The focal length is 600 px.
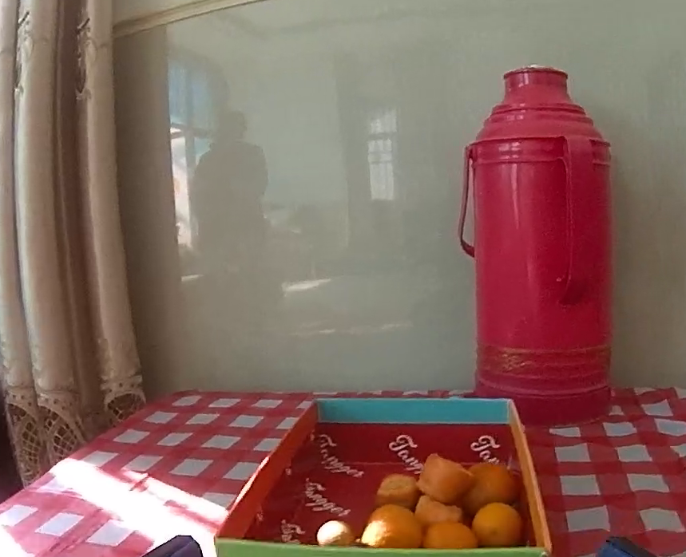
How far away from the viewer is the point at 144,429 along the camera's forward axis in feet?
2.03

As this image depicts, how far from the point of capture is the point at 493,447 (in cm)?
46.3

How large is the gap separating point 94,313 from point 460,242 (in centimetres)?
47.8

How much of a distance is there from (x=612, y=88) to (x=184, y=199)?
56.5 cm

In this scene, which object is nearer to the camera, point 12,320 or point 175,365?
point 12,320

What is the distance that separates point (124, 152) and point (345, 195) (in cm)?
33.7

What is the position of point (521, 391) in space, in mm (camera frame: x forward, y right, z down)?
(554, 173, 107)

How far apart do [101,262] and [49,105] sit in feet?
0.73

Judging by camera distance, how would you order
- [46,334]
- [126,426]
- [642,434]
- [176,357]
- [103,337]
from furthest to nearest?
1. [176,357]
2. [103,337]
3. [46,334]
4. [126,426]
5. [642,434]

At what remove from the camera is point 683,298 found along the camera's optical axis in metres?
0.64

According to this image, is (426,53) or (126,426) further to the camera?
(426,53)

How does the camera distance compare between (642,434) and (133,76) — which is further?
(133,76)

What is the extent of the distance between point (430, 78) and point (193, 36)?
1.104ft

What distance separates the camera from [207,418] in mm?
645

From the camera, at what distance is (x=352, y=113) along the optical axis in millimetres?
730

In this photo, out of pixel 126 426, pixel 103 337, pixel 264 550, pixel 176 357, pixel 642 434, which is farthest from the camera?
pixel 176 357

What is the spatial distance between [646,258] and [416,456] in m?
0.39

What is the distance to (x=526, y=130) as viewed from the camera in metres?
0.53

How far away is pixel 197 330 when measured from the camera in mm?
806

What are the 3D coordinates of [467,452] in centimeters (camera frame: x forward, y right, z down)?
(46.8, 10.2, 14.2)

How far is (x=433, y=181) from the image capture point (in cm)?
71.1

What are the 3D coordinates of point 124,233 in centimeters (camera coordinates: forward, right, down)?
(82.4, -31.4, -7.4)

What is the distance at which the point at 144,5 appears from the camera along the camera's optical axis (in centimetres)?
79.9
